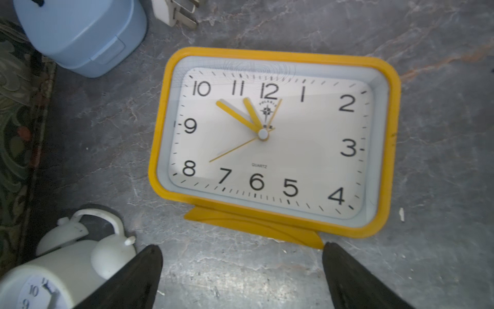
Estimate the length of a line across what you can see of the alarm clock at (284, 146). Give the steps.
Real size ≈ 17.7 cm
Edges: (154, 135), (394, 157)
Size in pixels = √((394 - 154)² + (157 - 135)²) = 241 px
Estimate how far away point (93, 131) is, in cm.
17.1
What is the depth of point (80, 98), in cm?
17.6
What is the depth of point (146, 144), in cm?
16.1
